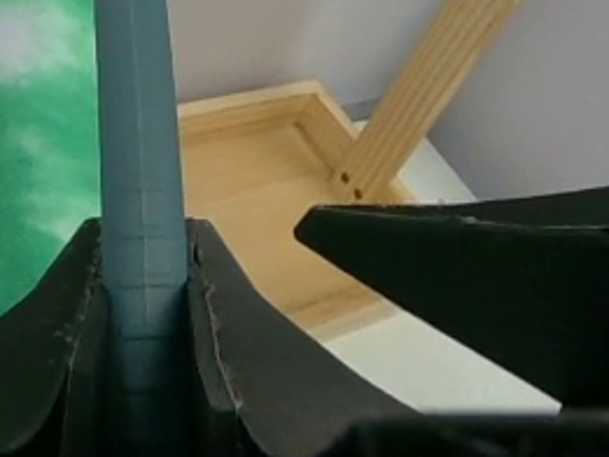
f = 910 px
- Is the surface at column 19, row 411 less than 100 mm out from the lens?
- Yes
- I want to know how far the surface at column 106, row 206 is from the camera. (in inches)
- Close to 4.6 in.
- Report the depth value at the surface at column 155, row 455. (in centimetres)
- Depth: 10.4 cm.
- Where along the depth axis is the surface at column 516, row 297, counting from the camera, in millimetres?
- Roughly 229 mm.
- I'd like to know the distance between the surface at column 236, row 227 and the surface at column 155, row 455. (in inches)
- Just about 28.3 in.
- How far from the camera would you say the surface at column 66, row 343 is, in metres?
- Somewhere near 0.094 m.
